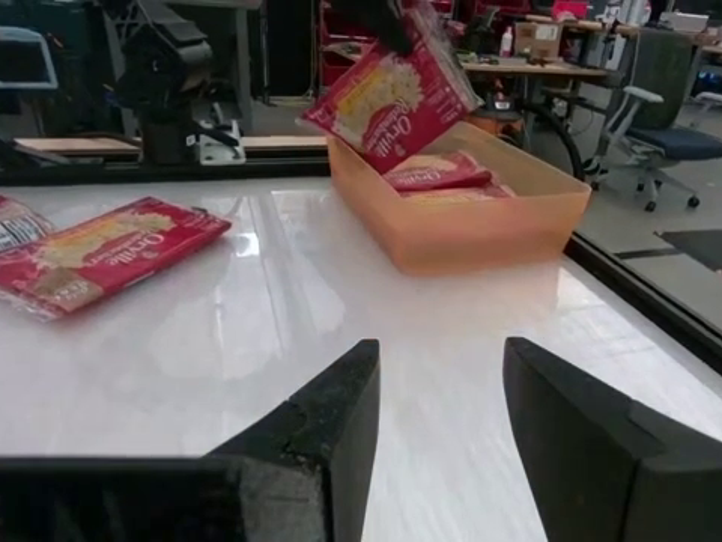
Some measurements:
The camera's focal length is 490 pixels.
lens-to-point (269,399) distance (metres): 0.28
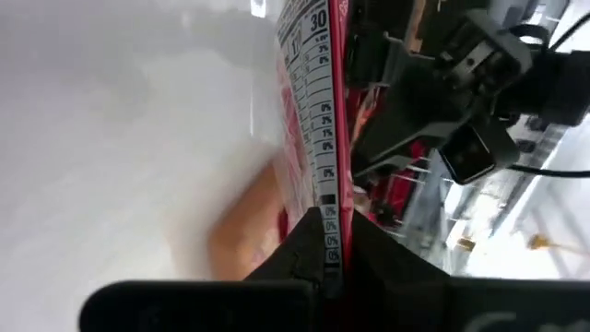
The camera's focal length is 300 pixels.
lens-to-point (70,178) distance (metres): 0.19
